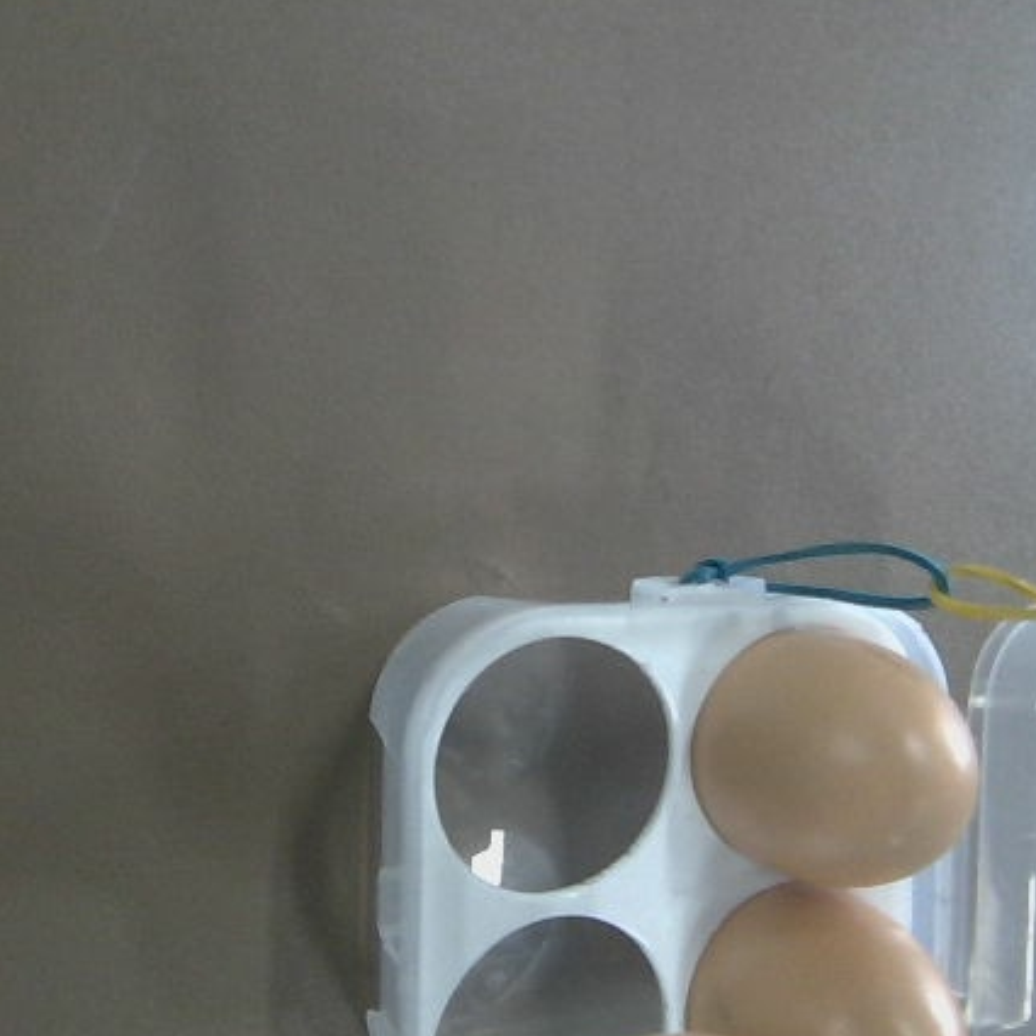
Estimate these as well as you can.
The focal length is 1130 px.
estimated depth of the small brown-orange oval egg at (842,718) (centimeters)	17.9
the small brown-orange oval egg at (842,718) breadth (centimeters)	4.4
